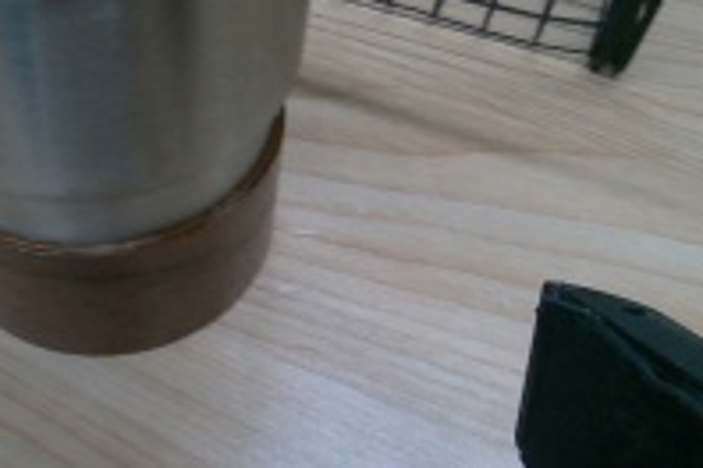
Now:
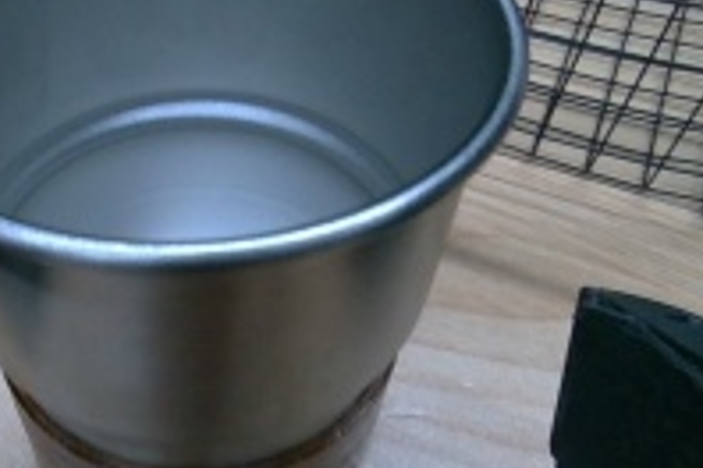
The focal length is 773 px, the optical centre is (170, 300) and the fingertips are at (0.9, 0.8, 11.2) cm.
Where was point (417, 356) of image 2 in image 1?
[311, 185]
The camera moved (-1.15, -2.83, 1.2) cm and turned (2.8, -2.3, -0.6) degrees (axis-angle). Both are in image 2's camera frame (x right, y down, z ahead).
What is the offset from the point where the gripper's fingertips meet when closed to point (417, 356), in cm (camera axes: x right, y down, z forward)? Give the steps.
Match in image 1: (311, 185)
Lens distortion: small
Without the rotation = (311, 185) rotated by (-2.8, 2.3, 0.6) degrees = (343, 224)
Parallax in y = 224 - 356 = -132 px
Pixels from centre = 224 - 300 = -76 px
Depth = (focal length × move down - pixels from centre × move ahead) / parallax = (773 × (-2.83) - (-76) × 1.2) / (-132) = (-2187.59 - (-91.2)) / (-132) = -2096.39 / (-132) = 15.9 cm
Right of the camera = (x - centre x) × depth / focal length = (417 - 170) × 15.9 / 773 = 5.1 cm
Down from the camera = (y - centre y) × depth / focal length = (356 - 300) × 15.9 / 773 = 1.2 cm
From the fingertips = (right, down, depth) - fingertips = (5.1, 1.2, 15.9) - (0.9, 0.8, 11.2) = (4.2, 0.4, 4.7) cm
Between the fingers? no
